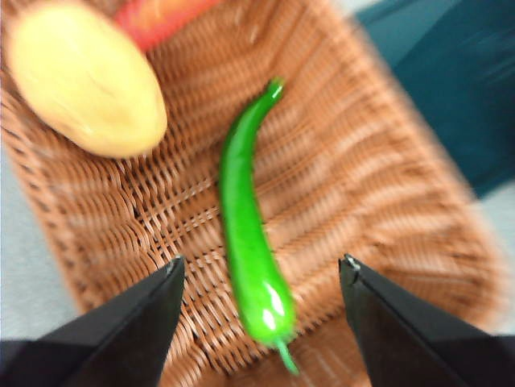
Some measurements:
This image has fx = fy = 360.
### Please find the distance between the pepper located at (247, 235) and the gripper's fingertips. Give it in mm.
81 mm

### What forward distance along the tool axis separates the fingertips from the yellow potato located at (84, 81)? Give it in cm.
8.1 cm

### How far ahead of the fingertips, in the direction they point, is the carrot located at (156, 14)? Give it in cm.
14.1 cm

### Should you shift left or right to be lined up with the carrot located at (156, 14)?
Left

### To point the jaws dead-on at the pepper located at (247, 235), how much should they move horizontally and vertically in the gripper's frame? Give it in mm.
Left: 9 mm, then down: 25 mm

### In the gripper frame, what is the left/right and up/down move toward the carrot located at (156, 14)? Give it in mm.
Left: 67 mm, then up: 97 mm

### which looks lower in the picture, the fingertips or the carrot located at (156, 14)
The fingertips

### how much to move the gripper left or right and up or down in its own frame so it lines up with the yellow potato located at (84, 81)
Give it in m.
Left: 0.091 m, then up: 0.060 m

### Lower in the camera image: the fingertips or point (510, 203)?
The fingertips

